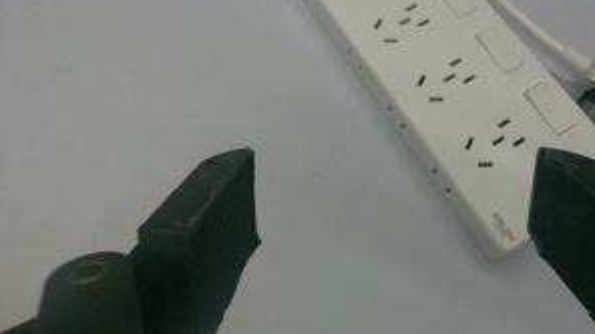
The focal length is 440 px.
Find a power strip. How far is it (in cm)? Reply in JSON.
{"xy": [471, 97], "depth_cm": 23.9}
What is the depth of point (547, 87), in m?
0.24
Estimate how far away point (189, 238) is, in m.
0.07
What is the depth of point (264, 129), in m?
0.26
